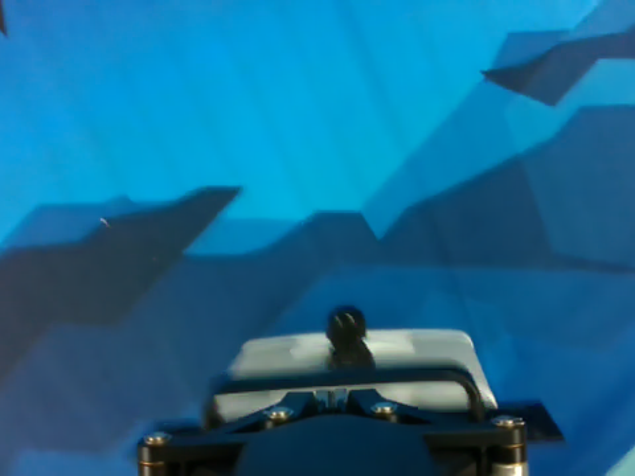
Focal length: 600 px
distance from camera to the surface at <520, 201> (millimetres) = 411
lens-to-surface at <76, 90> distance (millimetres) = 436
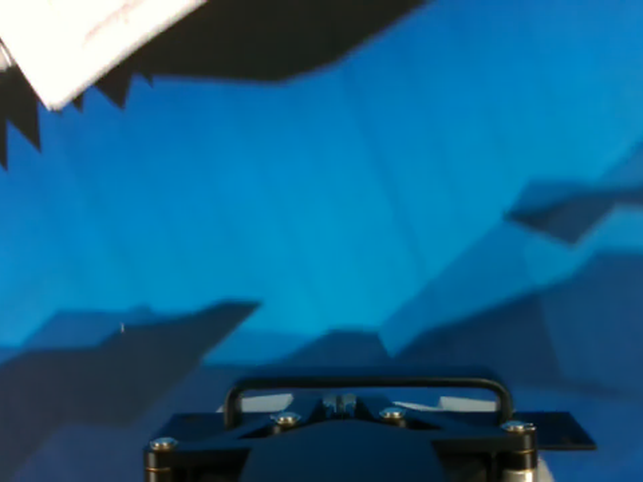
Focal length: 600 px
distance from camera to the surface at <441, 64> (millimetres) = 408
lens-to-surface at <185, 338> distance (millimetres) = 456
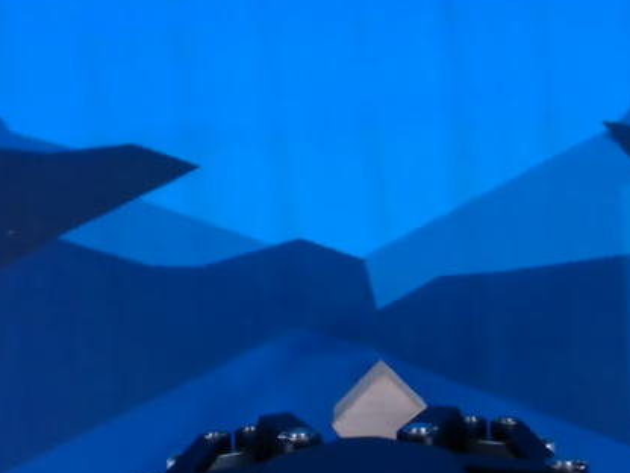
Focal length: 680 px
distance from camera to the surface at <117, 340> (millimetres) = 314
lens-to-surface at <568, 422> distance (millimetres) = 299
